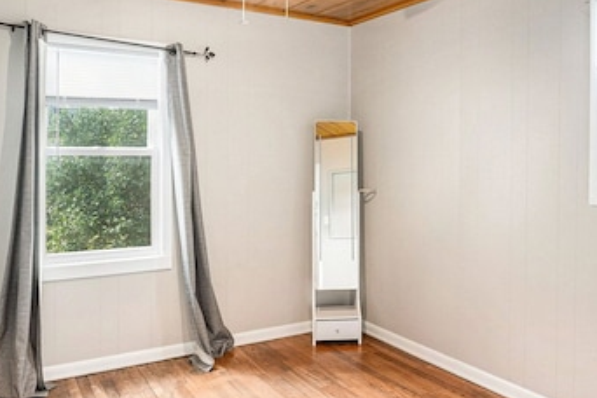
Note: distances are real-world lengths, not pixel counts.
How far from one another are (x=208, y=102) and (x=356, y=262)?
159 cm

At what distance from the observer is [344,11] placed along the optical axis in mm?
4347

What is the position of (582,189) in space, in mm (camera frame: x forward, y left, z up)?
(2855, -1427, 47)

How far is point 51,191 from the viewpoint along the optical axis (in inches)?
152

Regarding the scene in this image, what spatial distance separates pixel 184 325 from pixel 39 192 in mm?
1293

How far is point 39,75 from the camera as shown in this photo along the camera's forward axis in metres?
3.56

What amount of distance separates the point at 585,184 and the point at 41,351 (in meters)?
3.19

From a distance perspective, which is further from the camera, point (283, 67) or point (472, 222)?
point (283, 67)

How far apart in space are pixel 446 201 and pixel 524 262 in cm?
71

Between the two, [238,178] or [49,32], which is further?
[238,178]

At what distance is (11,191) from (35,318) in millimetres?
752

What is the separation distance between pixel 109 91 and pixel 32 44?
1.87 ft

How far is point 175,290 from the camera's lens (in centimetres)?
418

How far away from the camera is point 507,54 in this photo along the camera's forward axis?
3.23 metres

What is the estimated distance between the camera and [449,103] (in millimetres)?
3666

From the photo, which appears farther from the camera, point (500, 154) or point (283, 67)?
point (283, 67)

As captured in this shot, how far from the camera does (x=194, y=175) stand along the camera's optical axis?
4052 millimetres

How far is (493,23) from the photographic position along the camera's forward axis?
3301mm

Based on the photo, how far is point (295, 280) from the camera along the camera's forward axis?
4.60 metres

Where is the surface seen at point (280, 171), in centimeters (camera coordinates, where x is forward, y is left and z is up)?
(448, 13, 21)

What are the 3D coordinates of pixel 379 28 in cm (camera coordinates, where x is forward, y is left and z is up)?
(430, -61, 128)
